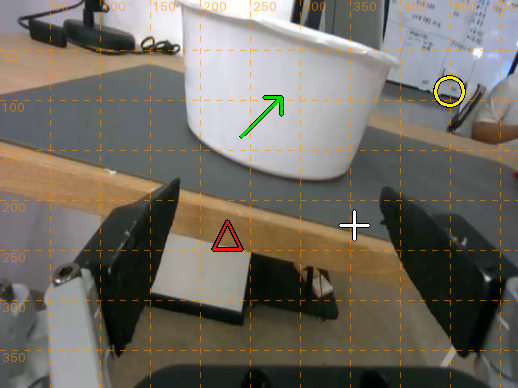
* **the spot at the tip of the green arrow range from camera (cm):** 20.9
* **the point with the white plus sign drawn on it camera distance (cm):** 20.9
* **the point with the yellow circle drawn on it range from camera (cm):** 281.5
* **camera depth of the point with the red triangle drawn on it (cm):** 19.0
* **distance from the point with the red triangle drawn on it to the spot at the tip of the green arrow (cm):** 9.2
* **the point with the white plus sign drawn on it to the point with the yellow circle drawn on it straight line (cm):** 338.5
